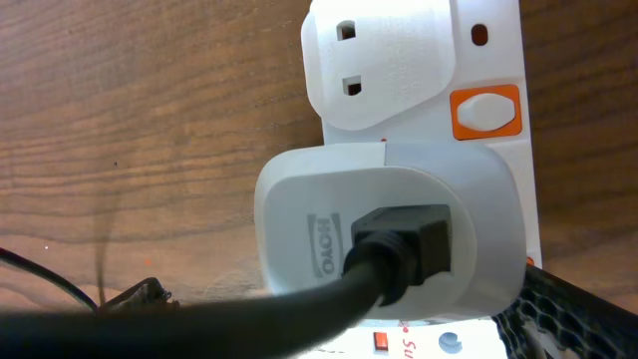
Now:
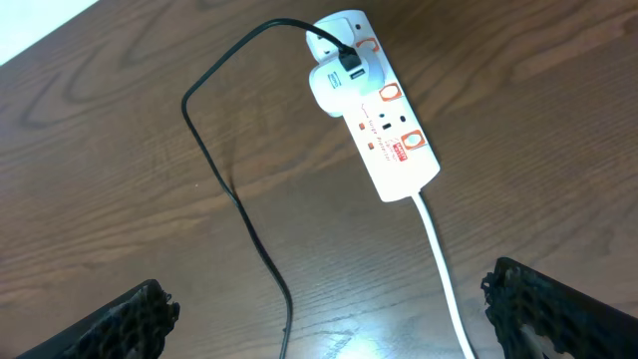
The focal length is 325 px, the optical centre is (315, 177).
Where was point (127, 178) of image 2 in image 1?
out of view
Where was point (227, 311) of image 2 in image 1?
out of view
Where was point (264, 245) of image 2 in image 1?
out of view
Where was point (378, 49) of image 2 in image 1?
[517, 128]
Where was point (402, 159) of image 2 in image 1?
out of view
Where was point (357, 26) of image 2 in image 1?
[478, 30]
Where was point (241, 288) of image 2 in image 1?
out of view
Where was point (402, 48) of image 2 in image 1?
[584, 131]
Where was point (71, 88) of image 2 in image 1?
out of view
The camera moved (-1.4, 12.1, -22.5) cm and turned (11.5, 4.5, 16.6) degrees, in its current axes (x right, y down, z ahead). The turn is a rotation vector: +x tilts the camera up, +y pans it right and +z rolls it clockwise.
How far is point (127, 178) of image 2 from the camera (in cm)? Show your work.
Match in image 1: out of view, so can't triangulate
Estimated depth ≈ 42.4 cm
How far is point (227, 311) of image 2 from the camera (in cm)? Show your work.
Match in image 1: out of view, so can't triangulate
Estimated depth ≈ 38.2 cm
